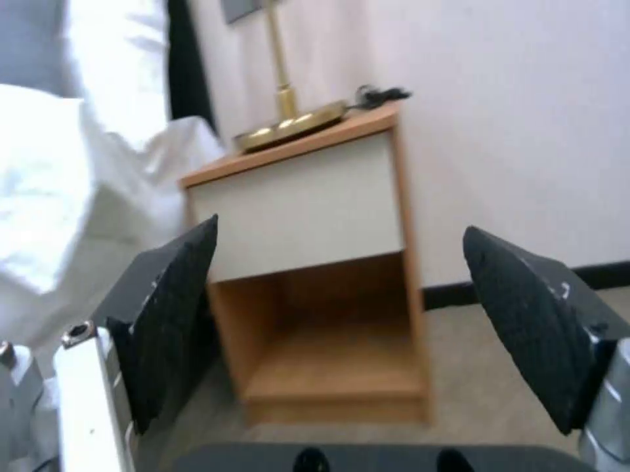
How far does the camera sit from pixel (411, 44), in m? 0.703 metres
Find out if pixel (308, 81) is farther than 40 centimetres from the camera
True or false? True
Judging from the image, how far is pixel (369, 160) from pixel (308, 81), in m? 0.381 metres
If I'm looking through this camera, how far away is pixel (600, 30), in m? 0.611 metres
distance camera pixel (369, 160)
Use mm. 480 millimetres
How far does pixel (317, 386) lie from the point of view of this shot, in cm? 65.2 centimetres
